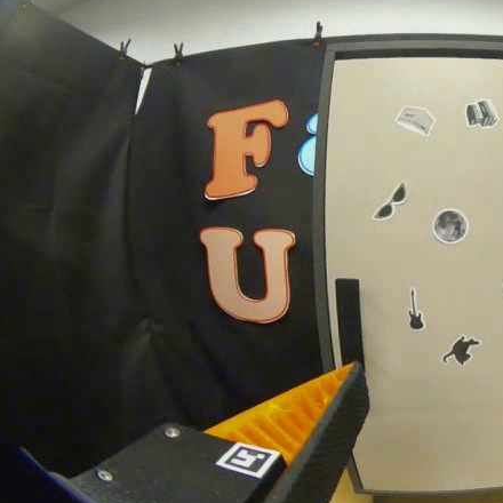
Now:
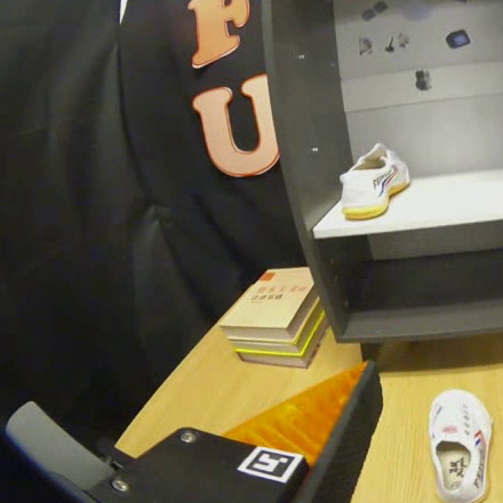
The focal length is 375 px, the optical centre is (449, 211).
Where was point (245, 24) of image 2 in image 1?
[265, 165]
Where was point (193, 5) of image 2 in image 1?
[213, 122]
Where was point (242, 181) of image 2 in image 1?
[245, 324]
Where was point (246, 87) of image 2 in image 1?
[258, 237]
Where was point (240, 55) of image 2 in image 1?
[256, 200]
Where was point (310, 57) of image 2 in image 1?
hidden
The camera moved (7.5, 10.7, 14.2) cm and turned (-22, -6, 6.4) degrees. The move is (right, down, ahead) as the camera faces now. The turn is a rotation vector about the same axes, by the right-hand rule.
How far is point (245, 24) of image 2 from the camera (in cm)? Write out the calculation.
Same point in image 1: (265, 165)
Lens distortion: too large to triangulate
Depth ≈ 72.3 cm
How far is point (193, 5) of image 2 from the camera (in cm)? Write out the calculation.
Same point in image 1: (213, 122)
Lens distortion: too large to triangulate
Depth ≈ 69.0 cm
